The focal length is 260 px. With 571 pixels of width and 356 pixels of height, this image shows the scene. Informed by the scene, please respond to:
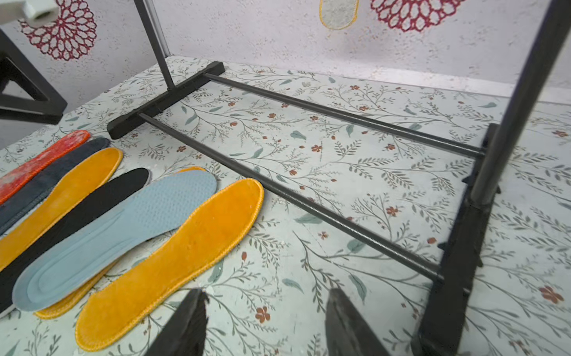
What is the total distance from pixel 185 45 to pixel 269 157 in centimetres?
60.9

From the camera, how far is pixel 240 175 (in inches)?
15.79

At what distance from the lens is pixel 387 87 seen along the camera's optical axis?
525mm

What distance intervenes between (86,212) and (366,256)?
15.10 inches

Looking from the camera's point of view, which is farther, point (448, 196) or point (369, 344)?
point (448, 196)

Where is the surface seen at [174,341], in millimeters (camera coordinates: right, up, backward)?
(-29, -40, -70)

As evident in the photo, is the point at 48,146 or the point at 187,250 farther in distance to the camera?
the point at 48,146

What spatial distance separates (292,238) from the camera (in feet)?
1.047

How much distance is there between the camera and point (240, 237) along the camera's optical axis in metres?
0.315

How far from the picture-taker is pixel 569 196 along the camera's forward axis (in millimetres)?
323

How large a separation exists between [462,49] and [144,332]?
63.2cm

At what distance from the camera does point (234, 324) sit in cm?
26.1

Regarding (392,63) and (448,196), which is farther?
(392,63)

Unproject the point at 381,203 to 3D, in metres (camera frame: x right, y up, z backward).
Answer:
(0.118, -0.027, -0.339)

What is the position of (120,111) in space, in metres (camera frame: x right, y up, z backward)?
(-0.391, 0.147, -0.581)

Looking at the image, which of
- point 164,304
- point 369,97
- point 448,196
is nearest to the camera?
point 164,304

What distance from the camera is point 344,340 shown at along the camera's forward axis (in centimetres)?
7.8

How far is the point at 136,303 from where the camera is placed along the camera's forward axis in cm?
27.4

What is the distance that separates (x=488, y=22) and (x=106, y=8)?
0.906 metres

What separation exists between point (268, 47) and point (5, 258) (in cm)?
63.2

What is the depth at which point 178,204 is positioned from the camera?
0.360m

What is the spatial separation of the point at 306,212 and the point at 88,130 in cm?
51.6

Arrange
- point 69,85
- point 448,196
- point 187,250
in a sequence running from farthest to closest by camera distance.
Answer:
point 69,85
point 448,196
point 187,250
